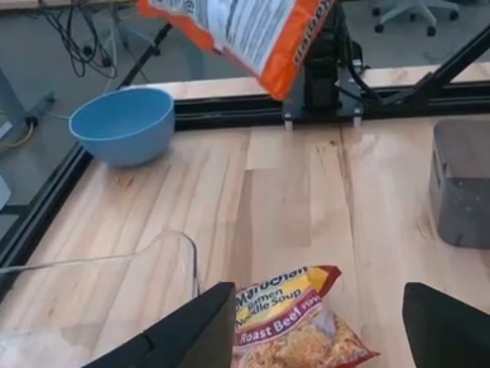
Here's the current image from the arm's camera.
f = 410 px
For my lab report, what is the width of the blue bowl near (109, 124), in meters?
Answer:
0.143
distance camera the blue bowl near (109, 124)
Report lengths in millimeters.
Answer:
613
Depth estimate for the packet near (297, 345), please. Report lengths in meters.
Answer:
0.327
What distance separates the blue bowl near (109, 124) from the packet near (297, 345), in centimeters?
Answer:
47.0
